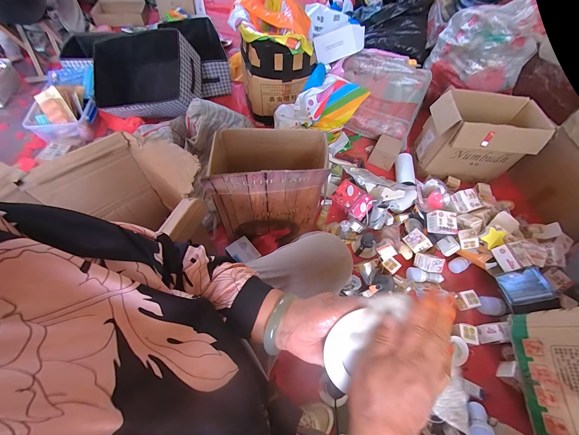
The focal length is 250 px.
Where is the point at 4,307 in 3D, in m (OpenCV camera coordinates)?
(-0.163, 0.051, 0.143)

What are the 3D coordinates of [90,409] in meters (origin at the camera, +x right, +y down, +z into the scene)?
(-0.117, 0.113, 0.147)

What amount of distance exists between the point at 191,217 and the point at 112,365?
42.6cm

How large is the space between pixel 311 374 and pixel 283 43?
1.118 m

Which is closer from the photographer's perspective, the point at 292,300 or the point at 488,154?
the point at 292,300

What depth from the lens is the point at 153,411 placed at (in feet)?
0.577

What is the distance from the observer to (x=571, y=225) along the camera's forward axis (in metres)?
1.024

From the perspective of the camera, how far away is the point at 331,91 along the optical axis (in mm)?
1196

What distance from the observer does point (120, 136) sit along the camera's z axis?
60.6 centimetres

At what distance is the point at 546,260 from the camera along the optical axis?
0.862m

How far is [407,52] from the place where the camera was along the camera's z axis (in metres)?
1.420

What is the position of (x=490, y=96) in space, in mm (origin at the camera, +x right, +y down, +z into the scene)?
(854, -513, 1062)

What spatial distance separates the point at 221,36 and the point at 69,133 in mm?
1269

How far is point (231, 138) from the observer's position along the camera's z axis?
77.8 cm

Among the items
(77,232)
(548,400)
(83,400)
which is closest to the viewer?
(83,400)

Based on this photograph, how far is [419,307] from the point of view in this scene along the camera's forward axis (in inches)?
9.97

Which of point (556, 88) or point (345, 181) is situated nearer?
point (345, 181)

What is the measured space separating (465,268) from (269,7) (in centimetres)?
142.9

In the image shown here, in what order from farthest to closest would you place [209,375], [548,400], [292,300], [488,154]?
[488,154] → [548,400] → [292,300] → [209,375]

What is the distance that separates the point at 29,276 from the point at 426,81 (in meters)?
1.426

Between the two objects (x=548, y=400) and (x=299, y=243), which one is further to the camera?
(x=548, y=400)

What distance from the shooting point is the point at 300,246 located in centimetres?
46.2

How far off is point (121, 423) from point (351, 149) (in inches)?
50.17
